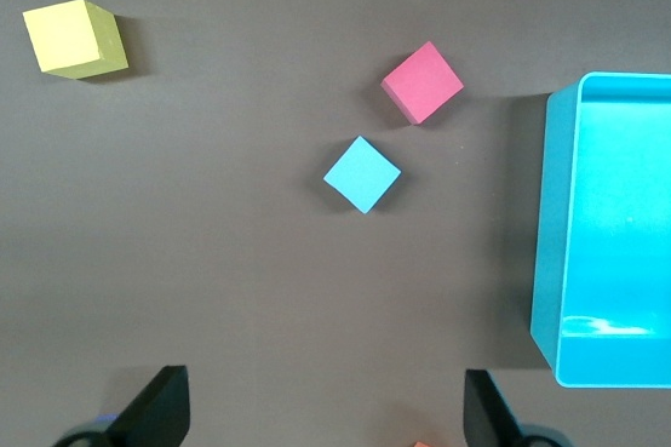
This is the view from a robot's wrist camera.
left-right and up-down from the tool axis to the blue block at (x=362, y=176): right by 1.5 cm, up by 5.6 cm
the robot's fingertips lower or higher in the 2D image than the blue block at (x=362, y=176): lower
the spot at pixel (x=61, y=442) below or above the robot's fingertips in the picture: below
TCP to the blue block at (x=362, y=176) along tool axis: 33.6 cm
